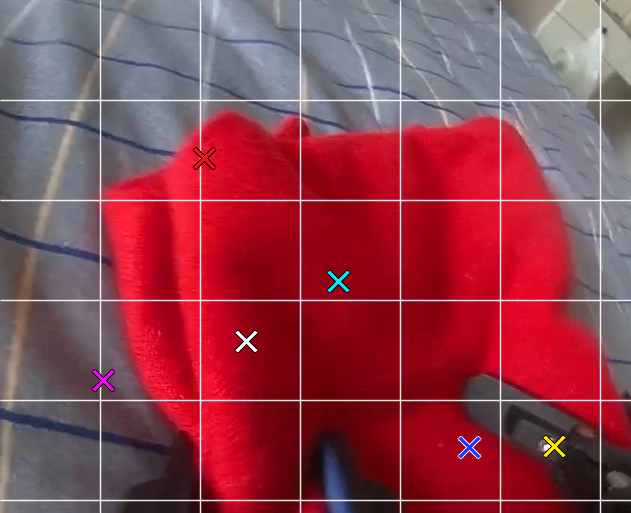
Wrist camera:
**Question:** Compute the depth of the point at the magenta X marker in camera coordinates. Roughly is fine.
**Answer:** 4 inches.

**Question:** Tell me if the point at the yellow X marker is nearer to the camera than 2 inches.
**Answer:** No.

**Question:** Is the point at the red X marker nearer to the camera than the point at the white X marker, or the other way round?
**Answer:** The point at the white X marker.

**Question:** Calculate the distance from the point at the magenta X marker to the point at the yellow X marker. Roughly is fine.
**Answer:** 5 inches.

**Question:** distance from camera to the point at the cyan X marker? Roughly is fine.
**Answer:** 5 inches.

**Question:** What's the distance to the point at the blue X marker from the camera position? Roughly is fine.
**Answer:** 5 inches.

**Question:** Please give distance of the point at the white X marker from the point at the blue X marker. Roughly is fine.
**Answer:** 3 inches.

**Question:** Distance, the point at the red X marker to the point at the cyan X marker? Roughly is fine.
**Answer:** 2 inches.

